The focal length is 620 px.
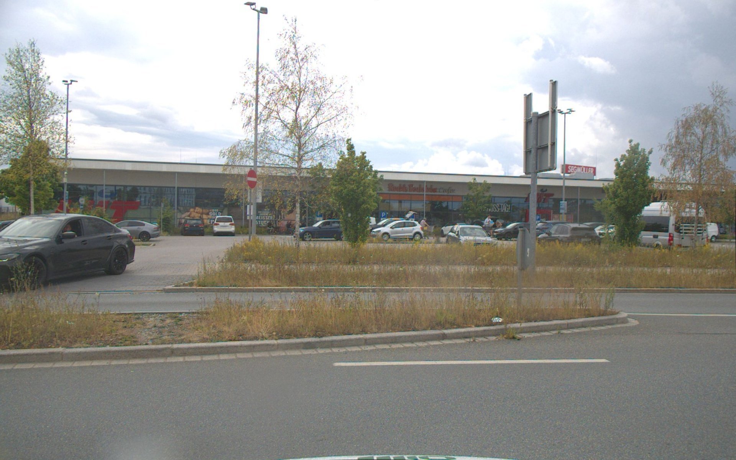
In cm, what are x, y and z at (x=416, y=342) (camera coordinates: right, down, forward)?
(50, 133, 738)

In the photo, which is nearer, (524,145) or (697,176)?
(524,145)

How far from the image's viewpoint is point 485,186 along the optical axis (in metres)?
66.5

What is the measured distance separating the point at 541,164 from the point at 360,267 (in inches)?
206

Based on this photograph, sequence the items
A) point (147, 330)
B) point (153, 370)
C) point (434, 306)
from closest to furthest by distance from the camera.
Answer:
point (153, 370), point (147, 330), point (434, 306)

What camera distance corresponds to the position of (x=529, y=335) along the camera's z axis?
806cm

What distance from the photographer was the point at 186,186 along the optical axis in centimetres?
6402

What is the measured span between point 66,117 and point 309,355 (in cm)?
1809

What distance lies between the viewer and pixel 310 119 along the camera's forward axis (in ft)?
67.8

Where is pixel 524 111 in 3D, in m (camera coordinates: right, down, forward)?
(4.04, -2.93, 16.59)

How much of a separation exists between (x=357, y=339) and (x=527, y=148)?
35.7 ft

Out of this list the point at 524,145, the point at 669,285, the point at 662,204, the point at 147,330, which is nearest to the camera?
the point at 147,330

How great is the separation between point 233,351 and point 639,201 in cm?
2554

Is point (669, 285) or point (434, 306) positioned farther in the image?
point (669, 285)

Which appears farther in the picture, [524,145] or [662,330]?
[524,145]

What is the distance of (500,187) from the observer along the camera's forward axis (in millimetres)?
74080

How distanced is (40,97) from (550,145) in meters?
16.5

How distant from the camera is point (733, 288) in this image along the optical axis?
1474 centimetres

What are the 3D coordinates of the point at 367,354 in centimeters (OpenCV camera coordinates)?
(-8, 135, 686)

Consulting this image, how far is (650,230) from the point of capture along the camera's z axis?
3180cm

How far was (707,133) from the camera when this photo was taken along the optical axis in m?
22.6

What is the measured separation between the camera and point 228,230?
5379cm

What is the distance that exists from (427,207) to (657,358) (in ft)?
235
